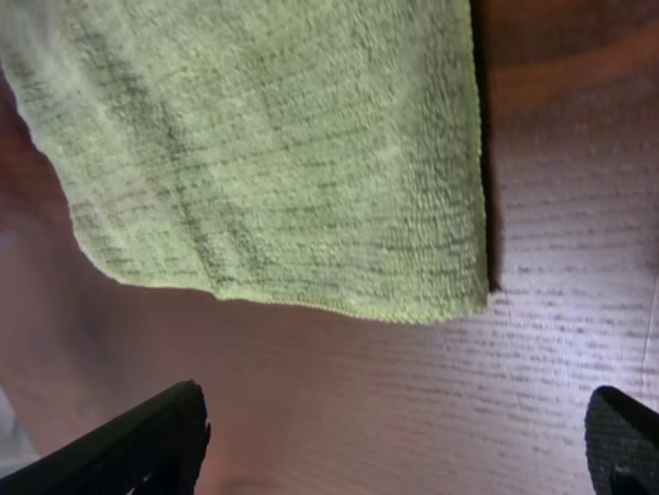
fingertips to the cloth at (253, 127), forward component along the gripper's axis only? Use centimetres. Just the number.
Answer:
10.2
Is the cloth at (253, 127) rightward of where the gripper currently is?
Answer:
No
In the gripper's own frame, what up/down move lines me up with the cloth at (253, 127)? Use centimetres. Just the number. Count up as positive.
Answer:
4.3
